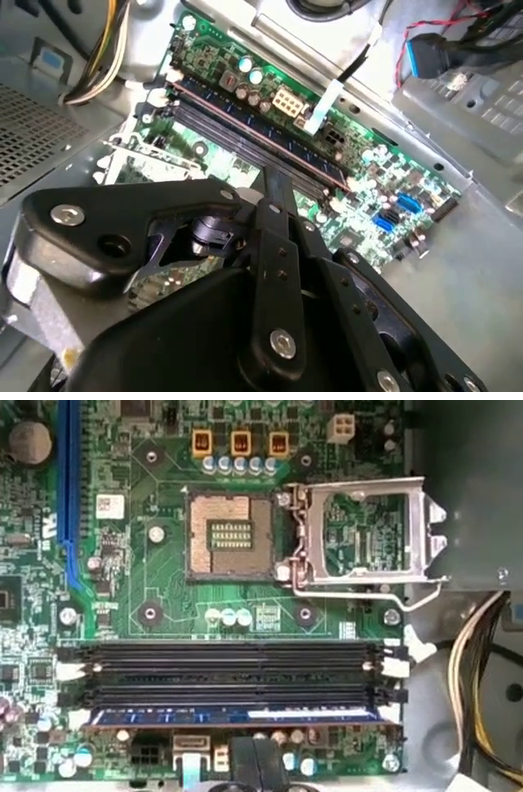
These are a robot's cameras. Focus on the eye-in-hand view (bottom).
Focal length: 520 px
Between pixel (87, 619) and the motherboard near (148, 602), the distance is 3.0 cm.
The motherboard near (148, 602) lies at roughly 24.6 cm from the camera.
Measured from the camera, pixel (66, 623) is 24.0 cm away.
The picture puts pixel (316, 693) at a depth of 25.3 cm.
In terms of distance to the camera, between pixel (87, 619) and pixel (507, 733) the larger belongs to pixel (507, 733).
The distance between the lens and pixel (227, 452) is 25.1 cm.
